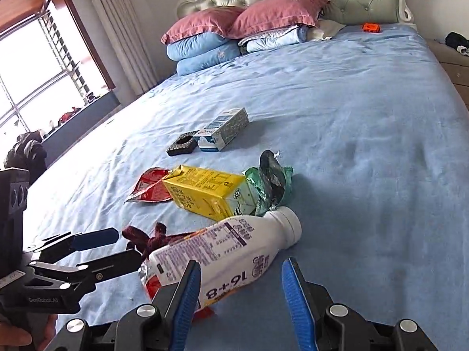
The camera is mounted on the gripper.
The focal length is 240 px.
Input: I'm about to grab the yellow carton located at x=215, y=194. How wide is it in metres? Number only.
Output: 0.057
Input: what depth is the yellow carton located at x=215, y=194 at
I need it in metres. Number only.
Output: 0.250
